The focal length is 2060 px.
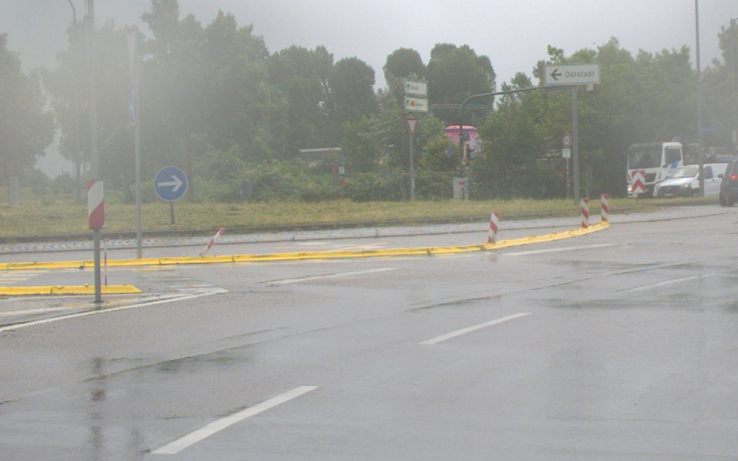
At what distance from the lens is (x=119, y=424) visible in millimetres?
21094

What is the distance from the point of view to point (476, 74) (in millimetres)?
45696

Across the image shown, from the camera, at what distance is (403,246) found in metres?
31.1

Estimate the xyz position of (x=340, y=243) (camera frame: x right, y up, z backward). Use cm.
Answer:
(-44, -19, -3231)

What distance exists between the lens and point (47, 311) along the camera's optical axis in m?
20.0

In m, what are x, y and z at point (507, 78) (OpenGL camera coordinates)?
(3.05, 3.35, -45.51)

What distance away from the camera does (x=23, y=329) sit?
59.2 feet

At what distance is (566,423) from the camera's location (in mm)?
45702

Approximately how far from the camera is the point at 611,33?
4525 centimetres

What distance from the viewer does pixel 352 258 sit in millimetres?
28336

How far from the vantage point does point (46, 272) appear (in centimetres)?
2586

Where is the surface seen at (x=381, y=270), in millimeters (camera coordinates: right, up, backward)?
(144, -481, -25240)

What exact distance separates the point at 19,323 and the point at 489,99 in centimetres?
2799
